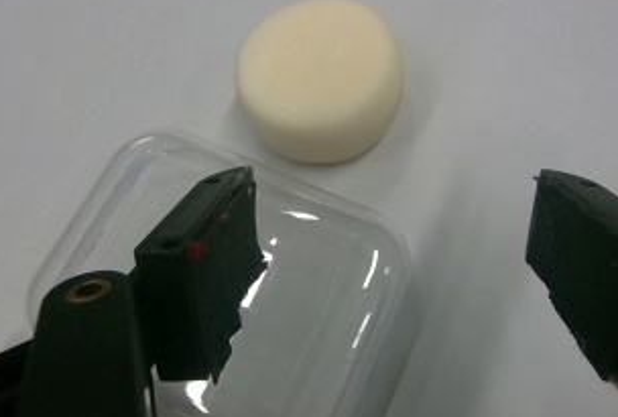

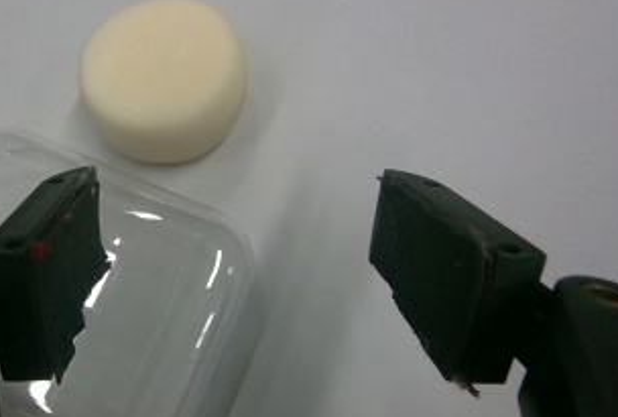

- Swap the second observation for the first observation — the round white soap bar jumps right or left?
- right
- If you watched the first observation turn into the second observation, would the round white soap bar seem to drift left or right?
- left
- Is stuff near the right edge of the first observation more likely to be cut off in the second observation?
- no
